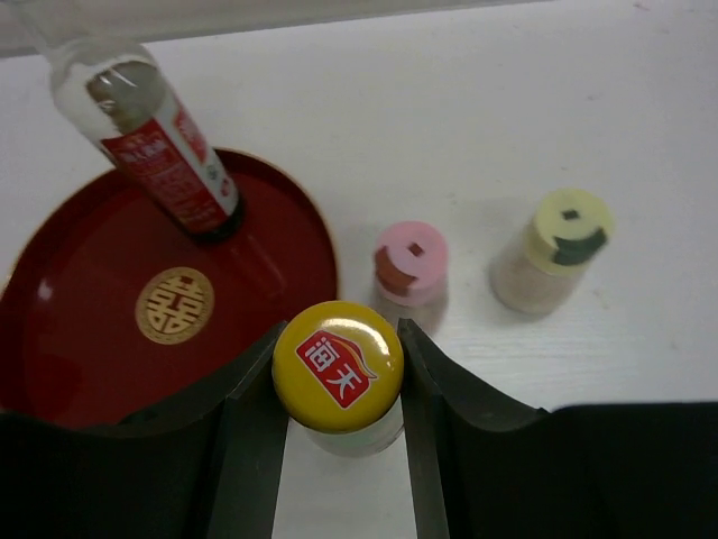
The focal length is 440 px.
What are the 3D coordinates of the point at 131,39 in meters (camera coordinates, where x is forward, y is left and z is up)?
(0.528, 0.278, 0.283)

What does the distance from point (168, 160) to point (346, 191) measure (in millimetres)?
167

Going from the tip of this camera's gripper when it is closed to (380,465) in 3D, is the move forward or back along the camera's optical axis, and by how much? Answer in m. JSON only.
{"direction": "forward", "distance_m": 0.178}

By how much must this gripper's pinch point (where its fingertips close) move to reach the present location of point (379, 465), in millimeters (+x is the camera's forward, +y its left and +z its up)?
(178, -19, -123)

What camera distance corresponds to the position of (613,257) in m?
0.369

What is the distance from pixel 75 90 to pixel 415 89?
31.5 cm

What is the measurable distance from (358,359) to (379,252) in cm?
17.0

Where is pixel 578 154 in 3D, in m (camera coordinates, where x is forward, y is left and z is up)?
(0.409, -0.203, 0.111)

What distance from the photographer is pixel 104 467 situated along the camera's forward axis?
0.145ft

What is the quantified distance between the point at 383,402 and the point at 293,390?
2.2 centimetres

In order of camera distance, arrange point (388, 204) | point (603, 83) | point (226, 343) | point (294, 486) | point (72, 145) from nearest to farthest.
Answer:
point (294, 486) → point (226, 343) → point (388, 204) → point (603, 83) → point (72, 145)

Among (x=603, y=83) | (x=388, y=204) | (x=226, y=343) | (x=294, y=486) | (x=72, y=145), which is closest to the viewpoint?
(x=294, y=486)

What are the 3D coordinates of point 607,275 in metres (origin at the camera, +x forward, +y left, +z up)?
(0.364, -0.205, -0.002)

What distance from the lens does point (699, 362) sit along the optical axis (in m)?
0.333

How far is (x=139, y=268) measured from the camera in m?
0.403

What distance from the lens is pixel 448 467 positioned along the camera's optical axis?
6.1 cm

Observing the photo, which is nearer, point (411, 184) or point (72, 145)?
point (411, 184)

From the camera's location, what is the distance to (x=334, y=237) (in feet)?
1.313

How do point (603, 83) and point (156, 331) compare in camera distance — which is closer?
point (156, 331)

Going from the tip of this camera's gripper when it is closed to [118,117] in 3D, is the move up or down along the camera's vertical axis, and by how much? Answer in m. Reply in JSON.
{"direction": "up", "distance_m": 0.111}

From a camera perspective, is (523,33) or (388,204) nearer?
(388,204)

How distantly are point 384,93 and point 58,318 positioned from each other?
37.8cm

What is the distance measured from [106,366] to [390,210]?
0.281m

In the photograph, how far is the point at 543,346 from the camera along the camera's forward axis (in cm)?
34.7

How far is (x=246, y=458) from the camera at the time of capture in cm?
8.3

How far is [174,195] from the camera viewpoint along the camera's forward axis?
0.327 metres

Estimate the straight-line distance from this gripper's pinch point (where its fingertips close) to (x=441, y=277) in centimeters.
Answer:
13.2
